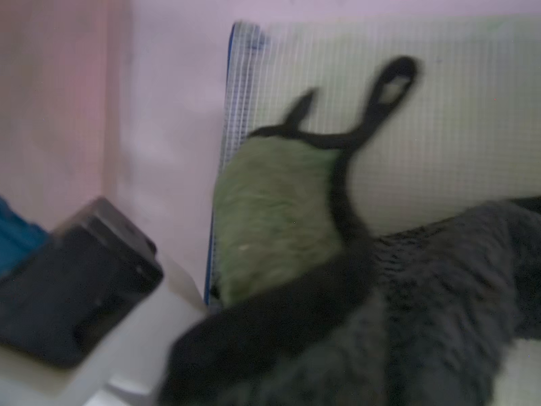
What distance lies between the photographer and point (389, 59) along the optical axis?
10.9 cm

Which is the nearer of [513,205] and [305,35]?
[513,205]

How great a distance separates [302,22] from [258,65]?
30 millimetres

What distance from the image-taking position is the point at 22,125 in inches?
6.01

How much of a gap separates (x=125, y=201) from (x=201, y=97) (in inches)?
2.87

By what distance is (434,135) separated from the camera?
10.5cm

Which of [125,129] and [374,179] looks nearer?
[374,179]

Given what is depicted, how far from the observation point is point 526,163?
97mm

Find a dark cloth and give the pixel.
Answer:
(414,298)

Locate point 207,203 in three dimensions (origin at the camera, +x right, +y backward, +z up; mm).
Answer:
(-35, -130, 0)

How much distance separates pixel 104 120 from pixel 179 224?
0.08 m

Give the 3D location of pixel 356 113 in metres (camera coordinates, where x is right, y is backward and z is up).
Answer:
(0.044, -0.112, 0.042)

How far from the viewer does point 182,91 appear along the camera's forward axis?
13.3 centimetres

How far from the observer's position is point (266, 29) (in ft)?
0.40

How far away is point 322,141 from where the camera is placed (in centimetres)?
10.3

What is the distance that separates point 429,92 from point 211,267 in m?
0.14

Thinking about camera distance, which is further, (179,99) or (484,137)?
(179,99)

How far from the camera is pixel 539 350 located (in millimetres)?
93
